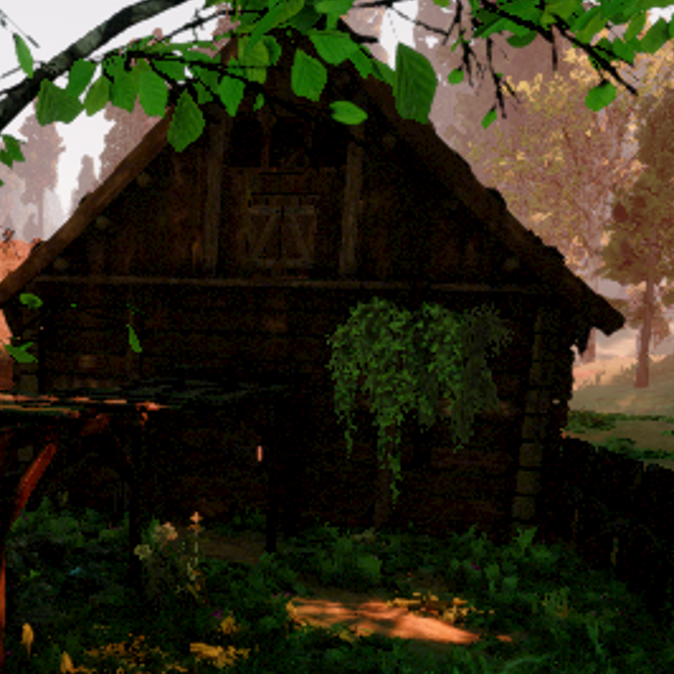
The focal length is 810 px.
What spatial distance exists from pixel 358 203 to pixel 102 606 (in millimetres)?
8329

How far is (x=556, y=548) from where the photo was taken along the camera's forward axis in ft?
33.1

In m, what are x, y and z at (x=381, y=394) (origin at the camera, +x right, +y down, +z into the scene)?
(0.59, 0.88, 12.32)

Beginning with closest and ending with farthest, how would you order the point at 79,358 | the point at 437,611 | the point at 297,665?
the point at 297,665 < the point at 437,611 < the point at 79,358

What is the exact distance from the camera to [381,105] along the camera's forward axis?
12351 millimetres

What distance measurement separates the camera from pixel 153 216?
13159 mm

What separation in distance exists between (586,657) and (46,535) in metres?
4.75

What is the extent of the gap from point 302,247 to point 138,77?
441 inches

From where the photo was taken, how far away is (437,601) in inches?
283

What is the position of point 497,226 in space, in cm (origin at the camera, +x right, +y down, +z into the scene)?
(203, -136, 1217)

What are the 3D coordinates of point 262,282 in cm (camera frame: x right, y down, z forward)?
(-117, -76, 1248)

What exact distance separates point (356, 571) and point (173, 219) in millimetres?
7183

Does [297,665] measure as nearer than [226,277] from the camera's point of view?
Yes

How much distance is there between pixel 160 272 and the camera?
1313 centimetres

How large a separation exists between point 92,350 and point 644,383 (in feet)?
140

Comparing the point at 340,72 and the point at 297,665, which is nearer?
the point at 297,665

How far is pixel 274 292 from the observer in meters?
12.6

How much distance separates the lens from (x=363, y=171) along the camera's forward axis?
42.4 ft

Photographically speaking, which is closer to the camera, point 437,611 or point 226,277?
point 437,611

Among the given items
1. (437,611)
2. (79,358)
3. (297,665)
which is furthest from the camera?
(79,358)

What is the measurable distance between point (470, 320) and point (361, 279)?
1.71 m

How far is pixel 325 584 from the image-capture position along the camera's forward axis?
317 inches

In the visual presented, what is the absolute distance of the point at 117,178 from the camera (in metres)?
12.6
